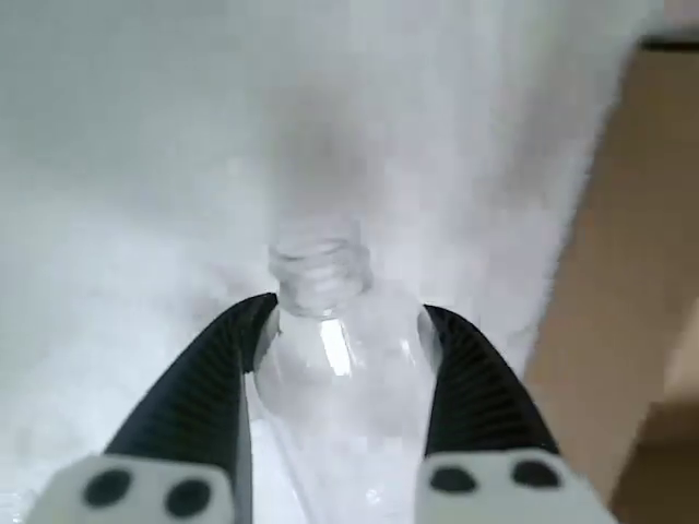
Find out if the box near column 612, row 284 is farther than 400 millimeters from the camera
no
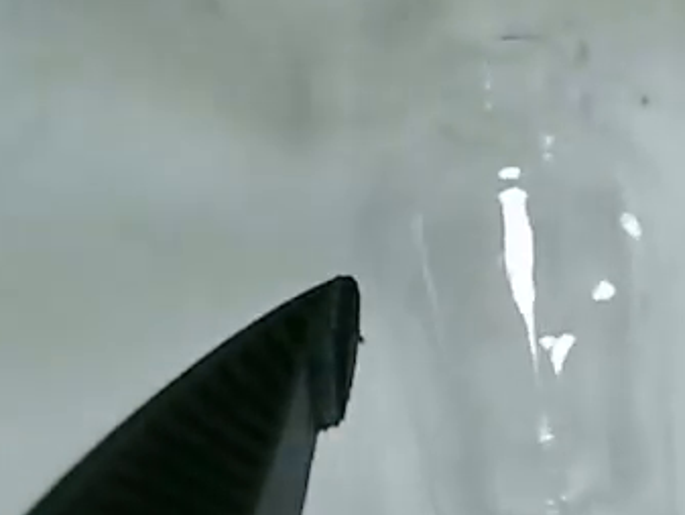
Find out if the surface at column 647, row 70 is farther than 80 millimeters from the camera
yes
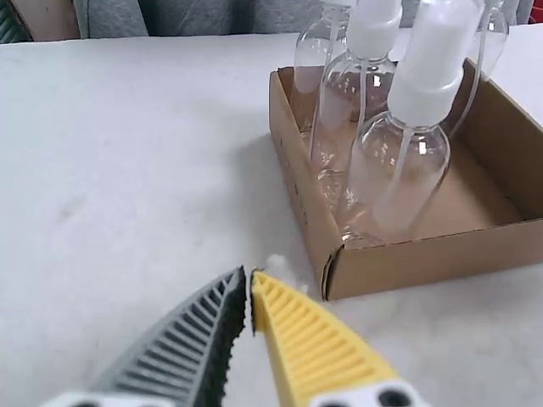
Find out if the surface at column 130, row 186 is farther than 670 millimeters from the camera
no
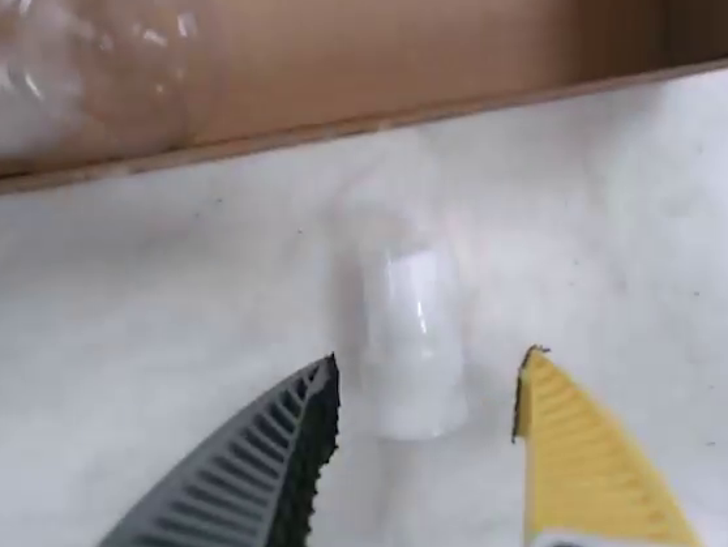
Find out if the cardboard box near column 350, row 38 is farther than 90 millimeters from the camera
yes
